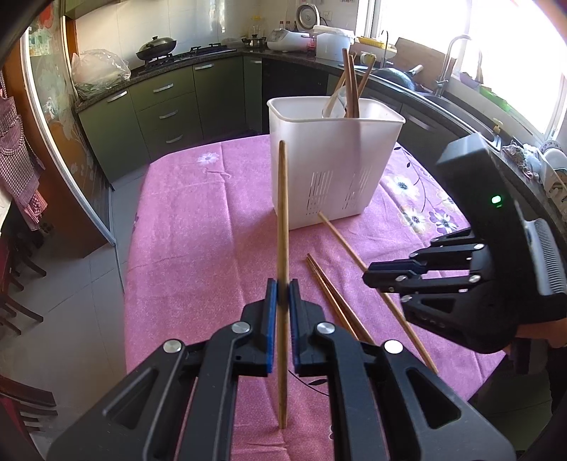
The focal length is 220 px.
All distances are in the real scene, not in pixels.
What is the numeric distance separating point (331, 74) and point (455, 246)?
999mm

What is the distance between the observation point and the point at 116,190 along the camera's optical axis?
1.37m

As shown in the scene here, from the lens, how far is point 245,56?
1203mm

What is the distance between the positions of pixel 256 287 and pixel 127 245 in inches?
48.93

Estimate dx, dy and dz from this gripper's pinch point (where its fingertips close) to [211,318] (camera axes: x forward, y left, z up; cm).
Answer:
(8.5, 7.6, -5.8)

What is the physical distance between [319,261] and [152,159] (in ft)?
5.60

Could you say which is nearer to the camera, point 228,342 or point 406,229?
point 228,342

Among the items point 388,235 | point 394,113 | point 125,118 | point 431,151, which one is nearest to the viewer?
point 394,113

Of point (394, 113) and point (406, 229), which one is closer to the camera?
point (394, 113)

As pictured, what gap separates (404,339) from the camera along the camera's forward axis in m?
0.20

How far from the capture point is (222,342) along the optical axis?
7.0cm

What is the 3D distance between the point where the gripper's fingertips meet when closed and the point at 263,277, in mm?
120

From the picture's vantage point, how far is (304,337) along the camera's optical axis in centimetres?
7.8

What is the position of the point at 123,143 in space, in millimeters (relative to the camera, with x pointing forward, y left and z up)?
(1179, 1149, 649)

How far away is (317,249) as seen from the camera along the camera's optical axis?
0.894 ft

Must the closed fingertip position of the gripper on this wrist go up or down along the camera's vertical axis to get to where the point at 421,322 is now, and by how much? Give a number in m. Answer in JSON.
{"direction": "down", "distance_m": 0.021}

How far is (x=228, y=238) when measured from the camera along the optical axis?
280 millimetres

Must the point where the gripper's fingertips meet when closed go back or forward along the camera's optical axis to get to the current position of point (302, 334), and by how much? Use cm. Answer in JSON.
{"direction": "back", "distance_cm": 5.1}

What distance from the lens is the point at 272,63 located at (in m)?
1.06

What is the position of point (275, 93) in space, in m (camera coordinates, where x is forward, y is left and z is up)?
(1.215, 0.039, 0.905)

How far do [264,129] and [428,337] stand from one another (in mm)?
1682

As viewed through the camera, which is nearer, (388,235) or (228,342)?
(228,342)

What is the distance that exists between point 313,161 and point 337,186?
0.06 metres

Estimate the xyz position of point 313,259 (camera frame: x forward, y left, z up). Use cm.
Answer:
(25.9, -3.9, -3.2)

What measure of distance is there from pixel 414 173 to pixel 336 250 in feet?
0.93

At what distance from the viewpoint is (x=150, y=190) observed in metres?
0.34

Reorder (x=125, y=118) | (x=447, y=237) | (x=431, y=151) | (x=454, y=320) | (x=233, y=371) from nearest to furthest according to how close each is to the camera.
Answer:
(x=233, y=371)
(x=454, y=320)
(x=447, y=237)
(x=431, y=151)
(x=125, y=118)
